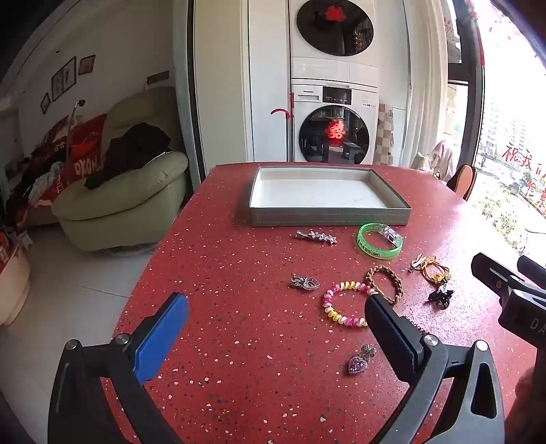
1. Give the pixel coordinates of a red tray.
I can't tell, because I don't see any red tray.
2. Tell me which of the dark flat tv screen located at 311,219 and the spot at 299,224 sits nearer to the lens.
I don't see a dark flat tv screen.
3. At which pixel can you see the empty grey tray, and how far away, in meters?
328,219, 0.330 meters
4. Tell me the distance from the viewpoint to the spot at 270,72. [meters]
roughly 1.041 meters
